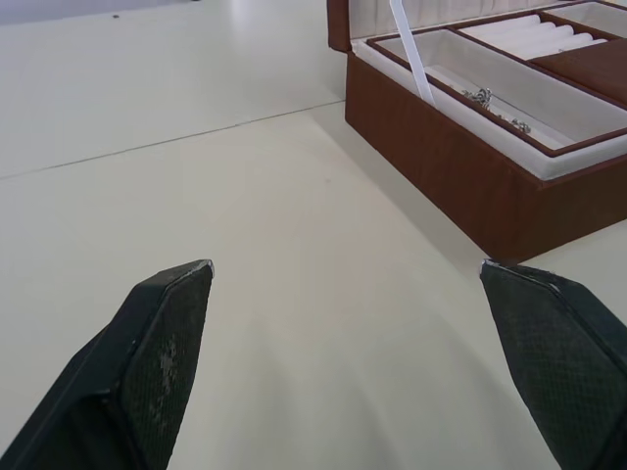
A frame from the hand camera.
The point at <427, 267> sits 19 cm from the camera.
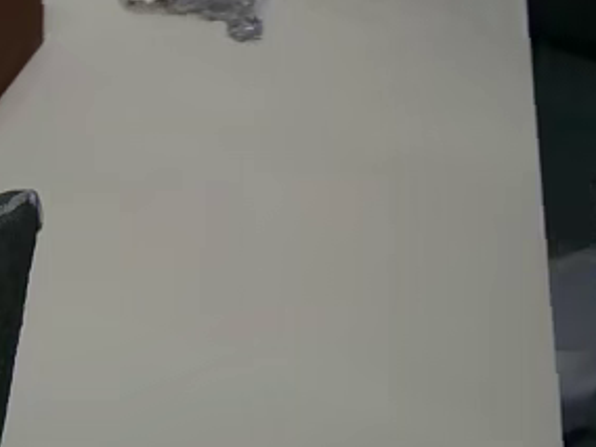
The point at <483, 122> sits 32 cm from the camera.
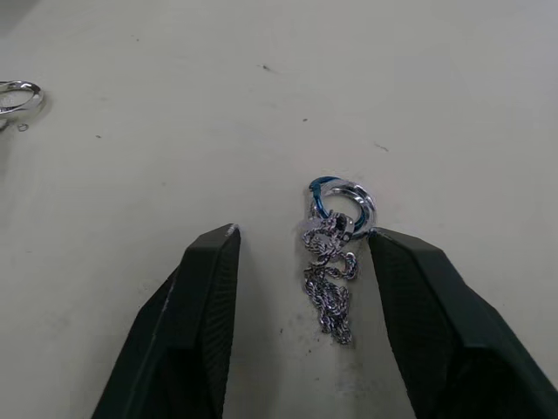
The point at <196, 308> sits 6 cm from the camera.
